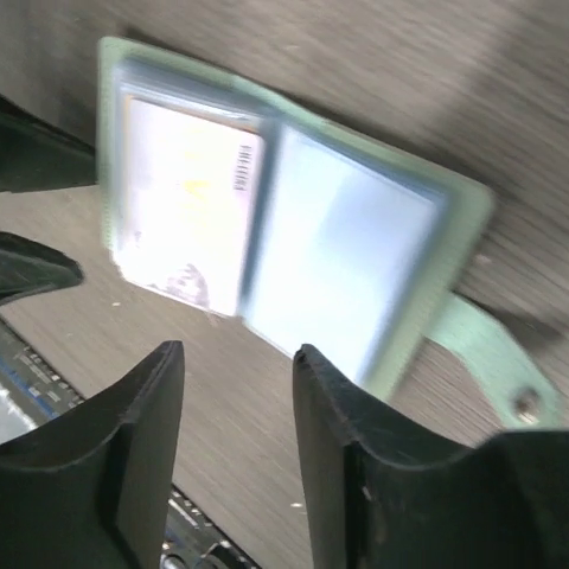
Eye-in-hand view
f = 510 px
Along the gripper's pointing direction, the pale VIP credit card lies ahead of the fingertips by 0.078 m.
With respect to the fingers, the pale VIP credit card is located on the left.
